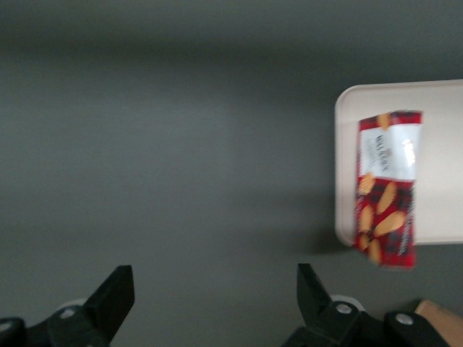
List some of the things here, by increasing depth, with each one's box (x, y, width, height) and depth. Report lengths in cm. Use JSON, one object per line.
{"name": "red snack packet", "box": [354, 111, 68, 158], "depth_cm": 35.3}
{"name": "white plastic tray", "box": [336, 80, 127, 165], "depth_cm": 44.6}

